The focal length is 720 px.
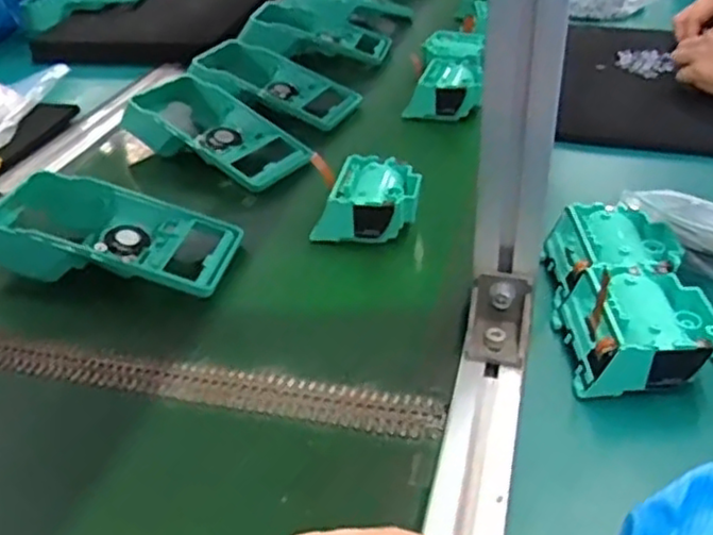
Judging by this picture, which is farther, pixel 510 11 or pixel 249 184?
pixel 249 184

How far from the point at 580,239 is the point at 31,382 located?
36.5 cm

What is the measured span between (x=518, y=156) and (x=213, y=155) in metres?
0.336

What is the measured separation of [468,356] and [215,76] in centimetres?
45.0

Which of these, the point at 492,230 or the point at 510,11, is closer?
the point at 510,11

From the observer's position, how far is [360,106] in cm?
78.6

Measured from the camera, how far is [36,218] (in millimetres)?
584

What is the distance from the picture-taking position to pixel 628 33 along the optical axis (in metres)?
0.926

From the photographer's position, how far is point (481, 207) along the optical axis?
0.435 metres

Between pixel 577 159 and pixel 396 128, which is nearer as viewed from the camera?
pixel 577 159

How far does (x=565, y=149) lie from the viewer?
26.01 inches

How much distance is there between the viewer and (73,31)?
0.963 metres

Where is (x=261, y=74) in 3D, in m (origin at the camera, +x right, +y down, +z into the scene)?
(-0.108, -0.220, 0.821)

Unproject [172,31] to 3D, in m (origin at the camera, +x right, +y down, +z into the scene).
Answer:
(-0.260, -0.333, 1.013)

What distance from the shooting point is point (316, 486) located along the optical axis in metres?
0.381

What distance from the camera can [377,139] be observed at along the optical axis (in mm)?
768

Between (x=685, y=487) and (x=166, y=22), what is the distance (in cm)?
95.2

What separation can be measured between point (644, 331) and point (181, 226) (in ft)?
1.130

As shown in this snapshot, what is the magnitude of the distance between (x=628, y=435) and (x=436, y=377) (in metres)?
0.113

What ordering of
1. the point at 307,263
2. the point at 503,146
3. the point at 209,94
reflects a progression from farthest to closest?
1. the point at 209,94
2. the point at 307,263
3. the point at 503,146

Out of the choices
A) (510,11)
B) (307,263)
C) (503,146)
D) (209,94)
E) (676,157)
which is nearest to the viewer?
(510,11)

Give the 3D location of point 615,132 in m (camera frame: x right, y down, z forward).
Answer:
(0.241, -0.125, 0.661)

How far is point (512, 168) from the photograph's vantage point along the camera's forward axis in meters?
0.414
